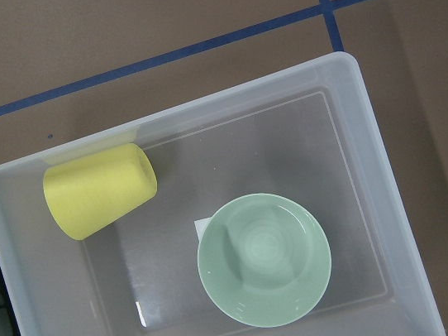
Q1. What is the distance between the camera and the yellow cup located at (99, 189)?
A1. 34.1cm.

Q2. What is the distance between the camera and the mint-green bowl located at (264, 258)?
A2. 38.7cm.

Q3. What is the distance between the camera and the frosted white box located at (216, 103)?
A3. 32.1cm.

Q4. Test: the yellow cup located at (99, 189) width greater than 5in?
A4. No.

